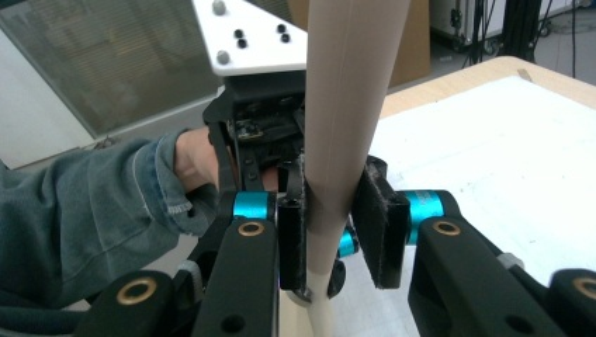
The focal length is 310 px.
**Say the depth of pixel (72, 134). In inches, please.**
The depth is 98.7 in.

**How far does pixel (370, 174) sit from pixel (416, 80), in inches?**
About 79.6 in.

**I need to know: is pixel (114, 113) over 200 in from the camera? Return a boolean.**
False

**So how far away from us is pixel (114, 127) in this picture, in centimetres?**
Maybe 258.8 cm.

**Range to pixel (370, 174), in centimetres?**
The depth is 9.3 cm.

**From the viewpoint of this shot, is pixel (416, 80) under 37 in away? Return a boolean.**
False

